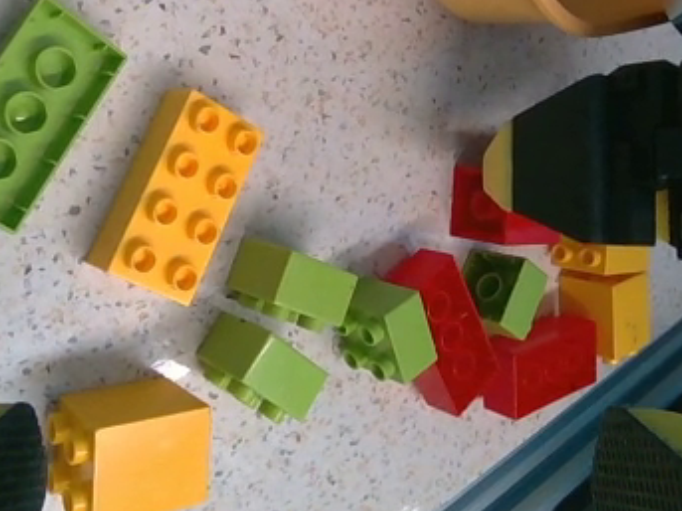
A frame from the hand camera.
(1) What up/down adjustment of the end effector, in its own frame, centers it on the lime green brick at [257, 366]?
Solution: 4.0 inches down
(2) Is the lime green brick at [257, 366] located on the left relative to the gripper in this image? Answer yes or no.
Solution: yes
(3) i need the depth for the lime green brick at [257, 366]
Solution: 10.0 inches
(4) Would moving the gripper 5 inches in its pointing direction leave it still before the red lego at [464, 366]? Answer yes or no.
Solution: yes
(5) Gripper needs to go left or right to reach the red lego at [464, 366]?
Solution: right
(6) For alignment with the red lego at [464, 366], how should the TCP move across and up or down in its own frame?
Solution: 2.4 inches right, then 6.0 inches down
